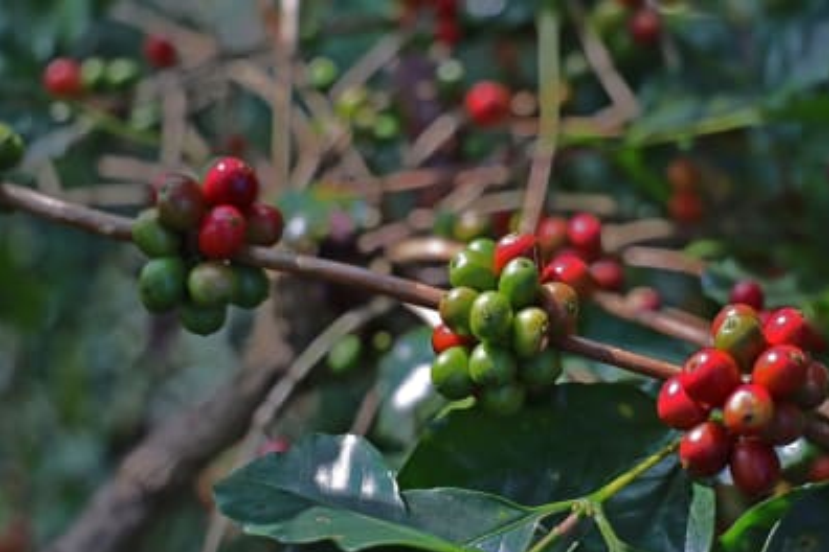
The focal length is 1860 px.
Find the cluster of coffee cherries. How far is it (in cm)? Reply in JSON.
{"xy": [746, 396], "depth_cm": 43.3}
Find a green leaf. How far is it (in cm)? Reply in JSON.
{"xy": [367, 507], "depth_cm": 44.4}
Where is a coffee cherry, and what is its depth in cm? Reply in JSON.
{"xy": [740, 337], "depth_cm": 44.6}
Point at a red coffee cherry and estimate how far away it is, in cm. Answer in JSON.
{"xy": [710, 377], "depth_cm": 44.0}
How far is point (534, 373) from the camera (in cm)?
45.9
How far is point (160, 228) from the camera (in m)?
0.491
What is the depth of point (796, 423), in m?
0.436
